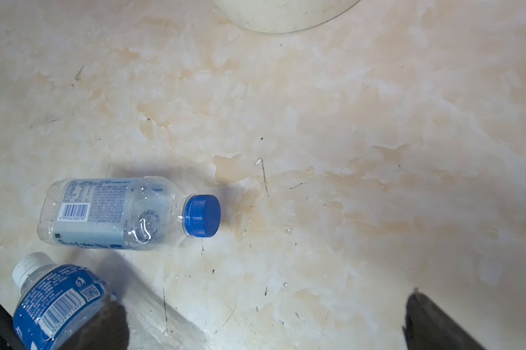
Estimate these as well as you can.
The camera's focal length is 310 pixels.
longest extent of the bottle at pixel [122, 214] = 16 centimeters
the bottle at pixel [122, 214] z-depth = 25 centimeters
